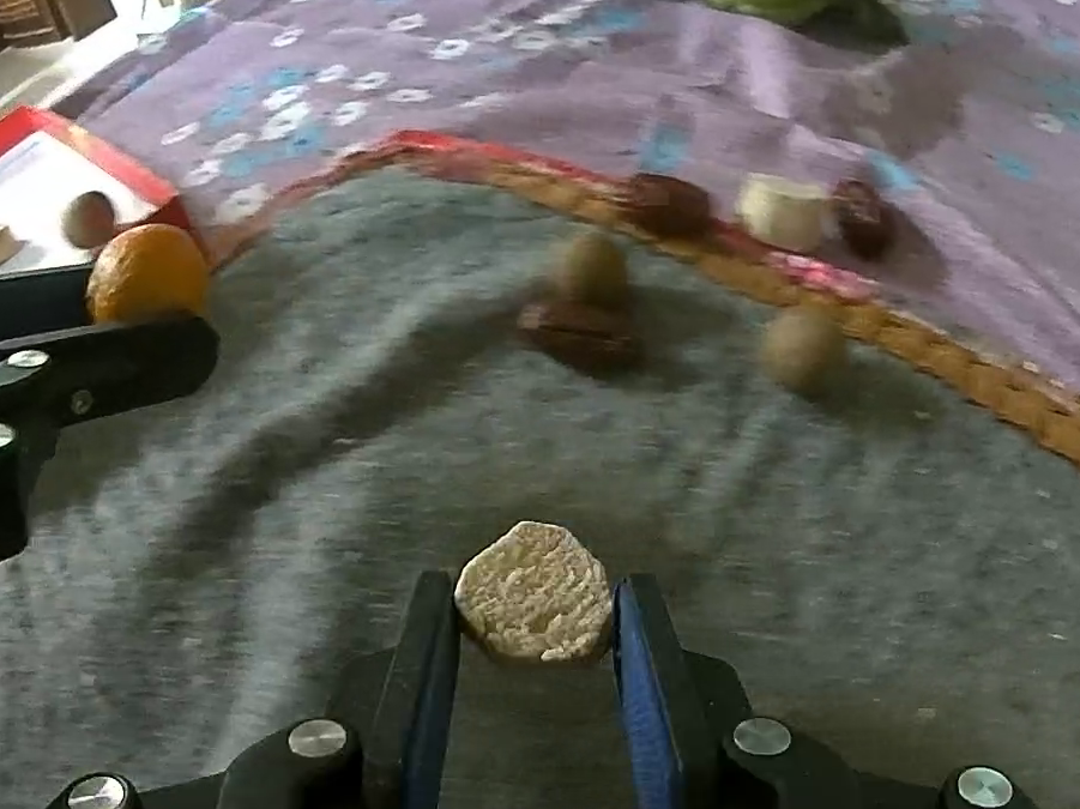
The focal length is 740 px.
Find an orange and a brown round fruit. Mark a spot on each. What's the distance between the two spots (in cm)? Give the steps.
Orange: at (152, 270), depth ≈ 14.1 cm
Brown round fruit: at (591, 270), depth ≈ 19.2 cm
Offset in the image plane ≈ 9.7 cm
Depth offset = 19.2 - 14.1 = 5.1 cm
Straight-line distance = √(offset in the image plane² + depth offset²) = √(9.7² + 5.1²) = 11.0 cm
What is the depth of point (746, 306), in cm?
19.8
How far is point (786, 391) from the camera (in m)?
0.181
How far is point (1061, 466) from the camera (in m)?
0.153
